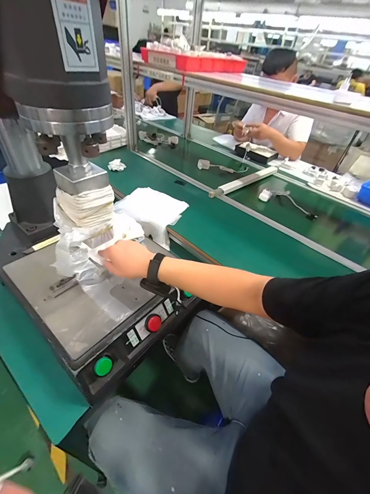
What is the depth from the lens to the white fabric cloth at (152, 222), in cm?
89.0
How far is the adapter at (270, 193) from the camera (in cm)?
98.9
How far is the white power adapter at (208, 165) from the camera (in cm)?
119.9
